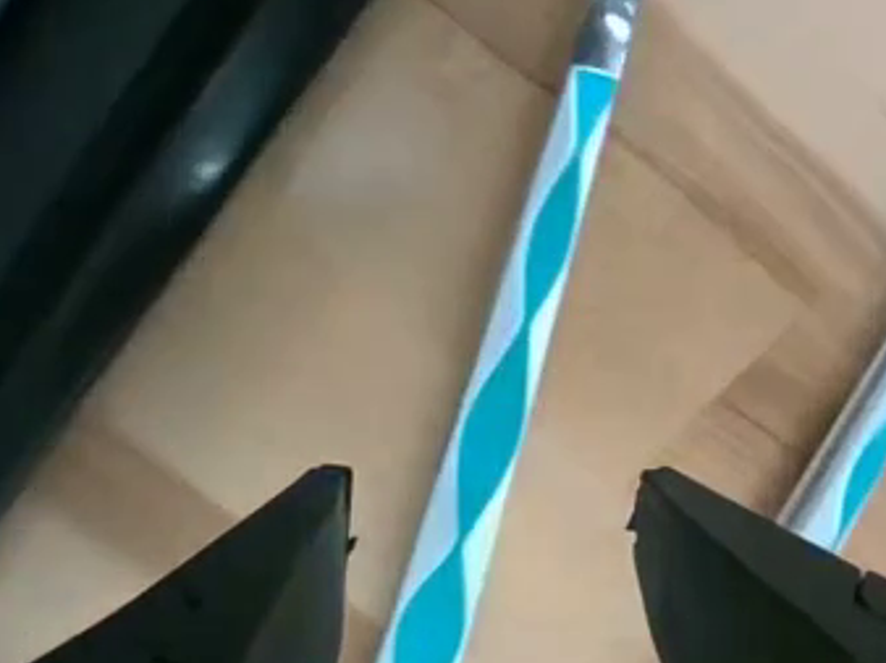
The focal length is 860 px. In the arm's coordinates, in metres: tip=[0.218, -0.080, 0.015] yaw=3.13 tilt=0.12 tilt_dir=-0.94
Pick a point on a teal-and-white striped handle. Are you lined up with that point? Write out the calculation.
Teal-and-white striped handle: at (499, 412)
Spot straight below the gripper: (506, 448)
Gap right in the image: about -0.001 m
Gap up in the image: about 0.005 m
Image right, in the arm's axes = (cos(yaw), sin(yaw)) = (cos(3.13), sin(3.13)) = (-1.000, 0.012)
Image up, in the arm's axes = (-sin(yaw), cos(yaw)) = (-0.012, -1.000)
Move = gap right * image right + gap up * image up = -0.001 * (-1.000, 0.012) + 0.005 * (-0.012, -1.000) = (0.001, -0.005) m
Target = tip + move = (0.218, -0.080) + (0.001, -0.005) = (0.219, -0.085) m
Distance to move = sqrt(0.001^2 + (-0.005)^2) = 0.005 m
Lined up (within 0.02 m)? 0.005 < 0.02, so yes
